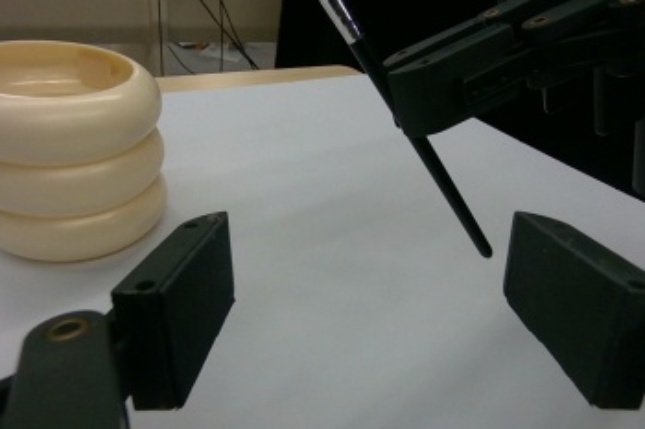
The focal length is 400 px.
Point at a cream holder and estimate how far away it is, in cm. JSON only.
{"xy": [58, 151], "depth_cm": 18.5}
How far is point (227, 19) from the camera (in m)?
1.592
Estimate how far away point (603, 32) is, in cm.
11.3
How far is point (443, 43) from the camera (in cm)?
13.7
